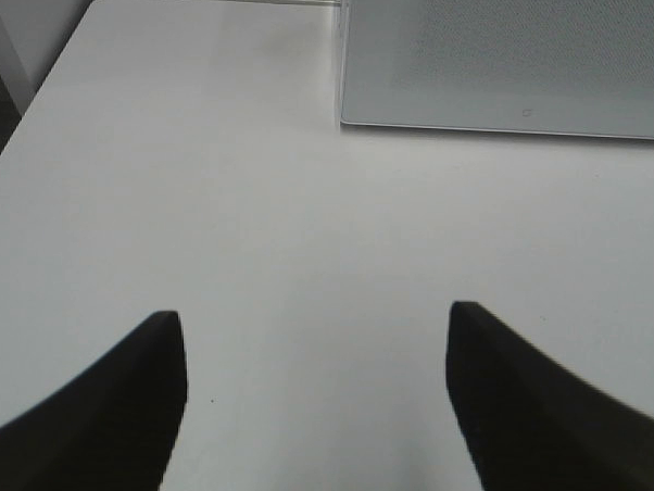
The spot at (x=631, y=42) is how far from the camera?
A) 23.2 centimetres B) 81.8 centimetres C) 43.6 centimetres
C)
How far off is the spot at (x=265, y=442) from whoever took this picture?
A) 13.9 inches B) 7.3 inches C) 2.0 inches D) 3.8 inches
A)
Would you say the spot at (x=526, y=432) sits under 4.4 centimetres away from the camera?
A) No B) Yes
A)
